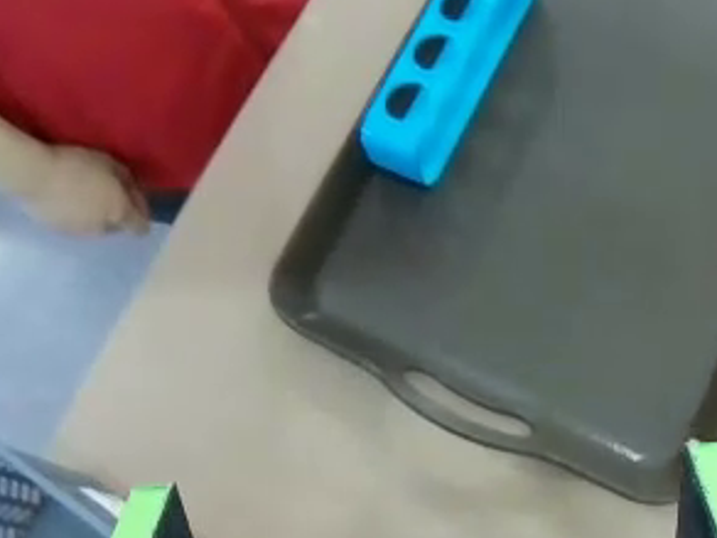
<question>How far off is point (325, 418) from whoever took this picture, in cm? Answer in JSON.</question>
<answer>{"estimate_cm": 55.1}</answer>
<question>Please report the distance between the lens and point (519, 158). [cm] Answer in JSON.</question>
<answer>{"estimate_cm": 56.9}</answer>
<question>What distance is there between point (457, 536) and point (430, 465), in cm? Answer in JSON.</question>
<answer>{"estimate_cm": 4.6}</answer>
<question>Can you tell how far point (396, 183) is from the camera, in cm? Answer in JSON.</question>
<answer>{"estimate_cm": 58.2}</answer>
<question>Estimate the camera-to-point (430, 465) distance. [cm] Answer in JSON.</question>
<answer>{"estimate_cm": 52.9}</answer>
